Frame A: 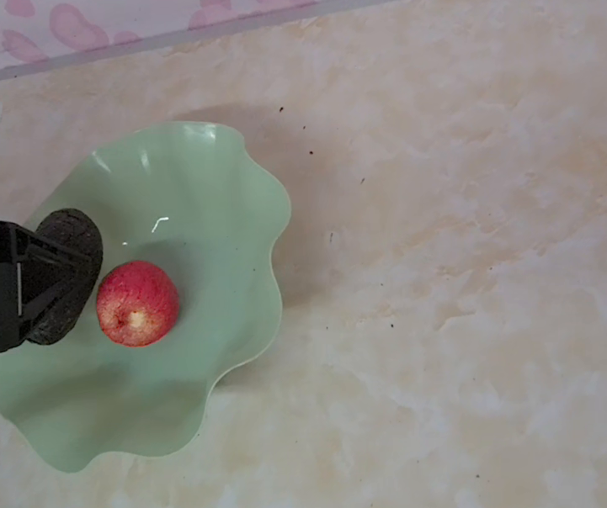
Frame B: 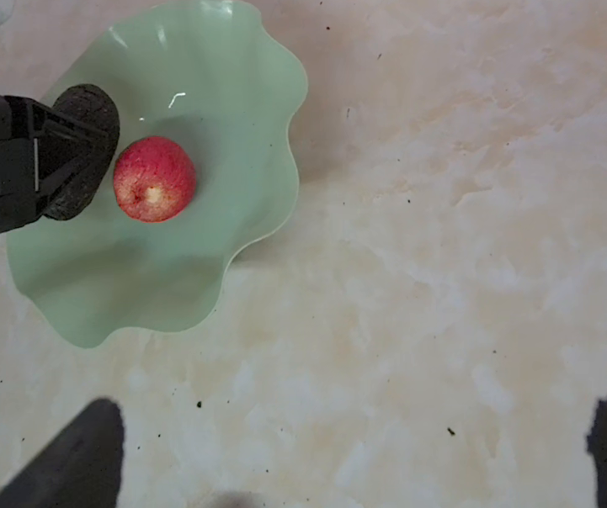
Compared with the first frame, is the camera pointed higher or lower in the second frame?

Lower.

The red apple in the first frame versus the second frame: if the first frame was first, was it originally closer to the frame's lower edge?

Yes.

